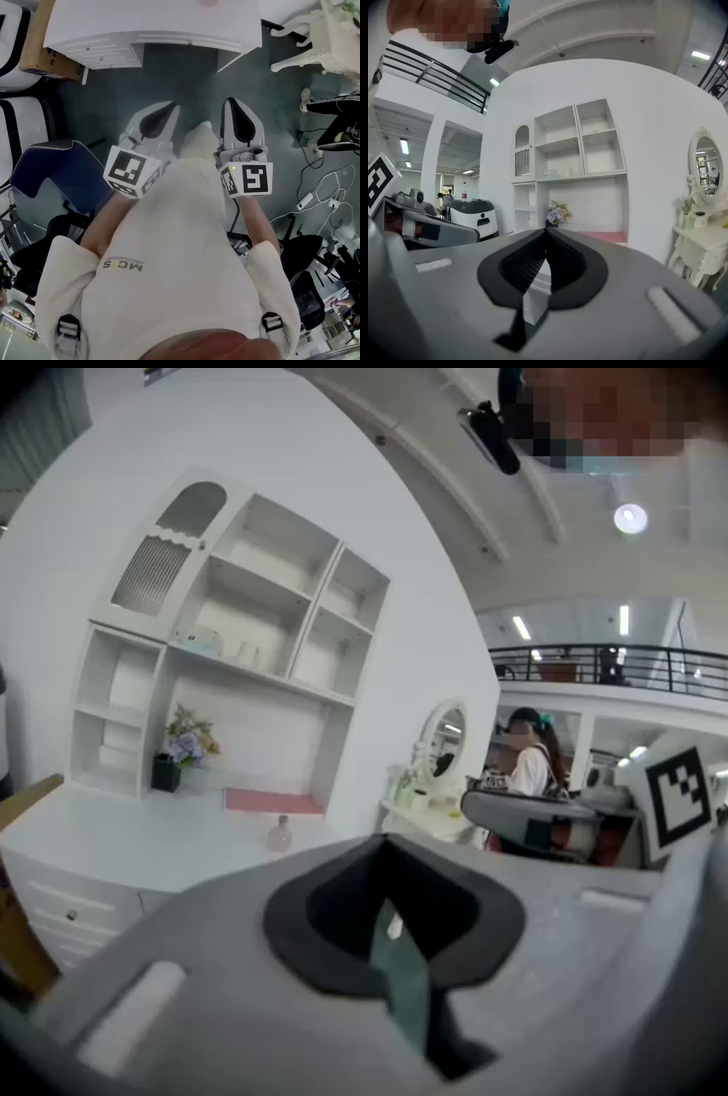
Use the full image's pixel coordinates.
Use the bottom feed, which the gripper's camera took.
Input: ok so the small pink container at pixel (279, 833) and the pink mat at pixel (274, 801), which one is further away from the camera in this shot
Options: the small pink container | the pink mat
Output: the pink mat
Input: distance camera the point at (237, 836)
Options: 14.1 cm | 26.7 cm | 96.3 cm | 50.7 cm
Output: 50.7 cm
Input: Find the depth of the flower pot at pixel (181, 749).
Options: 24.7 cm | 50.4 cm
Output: 50.4 cm
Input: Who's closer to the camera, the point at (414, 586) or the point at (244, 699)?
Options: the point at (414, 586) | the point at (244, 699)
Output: the point at (244, 699)
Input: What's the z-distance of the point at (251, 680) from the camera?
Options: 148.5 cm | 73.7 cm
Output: 73.7 cm
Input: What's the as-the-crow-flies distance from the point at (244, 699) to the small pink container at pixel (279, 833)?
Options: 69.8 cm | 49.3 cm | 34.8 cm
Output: 49.3 cm
